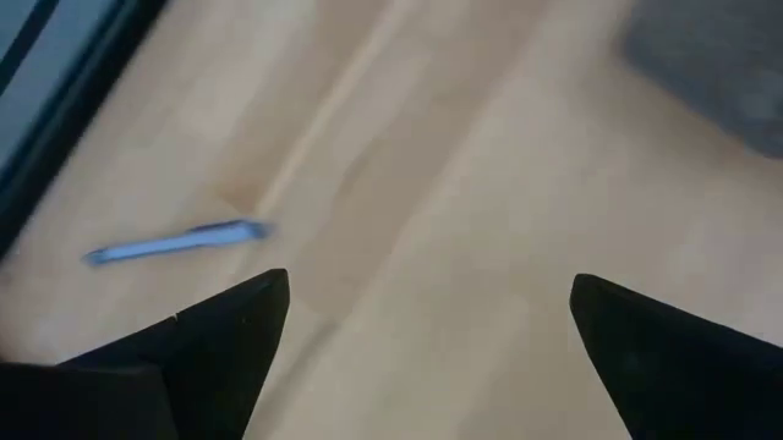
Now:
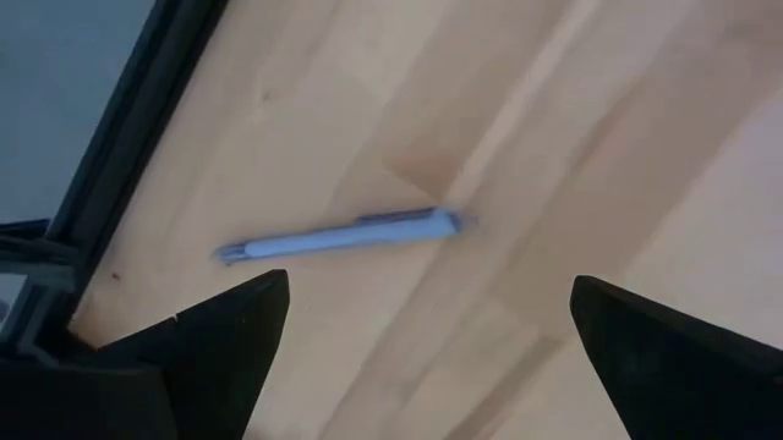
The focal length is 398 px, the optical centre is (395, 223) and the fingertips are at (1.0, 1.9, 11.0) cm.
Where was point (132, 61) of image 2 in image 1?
[44, 105]
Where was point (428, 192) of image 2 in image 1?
[238, 209]
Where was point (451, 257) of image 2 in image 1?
[256, 257]
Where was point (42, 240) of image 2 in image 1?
out of view
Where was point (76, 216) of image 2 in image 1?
out of view
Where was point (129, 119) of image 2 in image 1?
[34, 154]
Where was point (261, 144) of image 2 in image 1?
[131, 175]
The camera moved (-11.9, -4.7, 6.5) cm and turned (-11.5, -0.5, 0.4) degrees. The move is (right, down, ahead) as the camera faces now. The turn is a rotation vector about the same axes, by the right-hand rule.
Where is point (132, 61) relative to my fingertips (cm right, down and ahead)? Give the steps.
Same point in image 1: (44, 105)
Lens distortion: small
Corrected for the turn = (44, 105) rotated by (11.5, 0.5, -0.4) degrees = (20, 15)
Disparity in x = 20 − 132 = -112 px
Pixels from centre = 20 − 395 = -375 px
Depth = (focal length × move right − pixels from centre × move ahead) ÷ disparity = (398 × (-11.9) − (-375) × 6.5) ÷ (-112) = (-4736.2 − (-2437.5)) ÷ (-112) = -2298.7 ÷ (-112) = 20.5 cm
Right of the camera ≈ -13.7 cm
Down from the camera ≈ -8.5 cm
Offset = (right, down, depth) − fingertips = (-13.7, -8.5, 20.5) − (1.0, 1.9, 11.0) = (-14.7, -10.4, 9.5) cm
Between the fingers? no
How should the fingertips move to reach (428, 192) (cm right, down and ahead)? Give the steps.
Same point in image 1: (238, 209)
Lens distortion: small
Corrected for the turn = (238, 209) rotated by (11.5, 0.5, -0.4) degrees = (237, 129)
Disparity in x = 237 − 428 = -191 px
Pixels from centre = 237 − 395 = -158 px
Depth = (focal length × move right − pixels from centre × move ahead) ÷ disparity = (398 × (-11.9) − (-158) × 6.5) ÷ (-191) = (-4736.2 − (-1027)) ÷ (-191) = -3709.2 ÷ (-191) = 19.4 cm
Right of the camera = (x − centre x) × depth ÷ focal length = (428 − 395) × 19.4 ÷ 398 = 1.6 cm
Down from the camera = (y − centre y) × depth ÷ focal length = (192 − 223) × 19.4 ÷ 398 = -1.5 cm
Offset = (right, down, depth) − fingertips = (1.6, -1.5, 19.4) − (1.0, 1.9, 11.0) = (0.6, -3.4, 8.4) cm
Between the fingers? no
